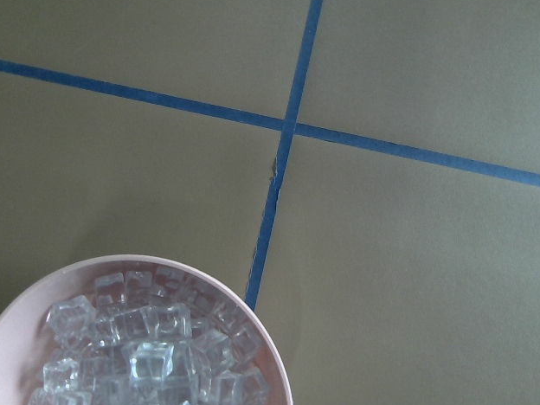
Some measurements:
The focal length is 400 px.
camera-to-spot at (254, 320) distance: 24 cm
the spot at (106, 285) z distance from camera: 29 cm
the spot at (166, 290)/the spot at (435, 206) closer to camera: The spot at (166, 290)
